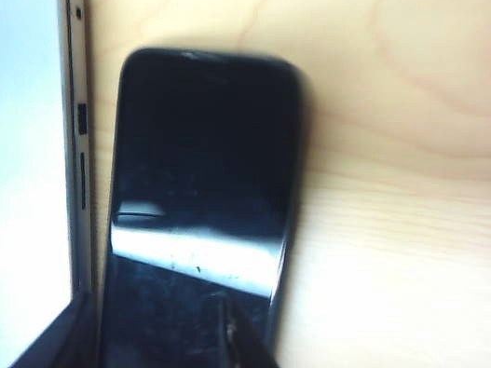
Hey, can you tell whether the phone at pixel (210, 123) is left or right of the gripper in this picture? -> right
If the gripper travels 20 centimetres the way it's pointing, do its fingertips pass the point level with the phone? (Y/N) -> Y
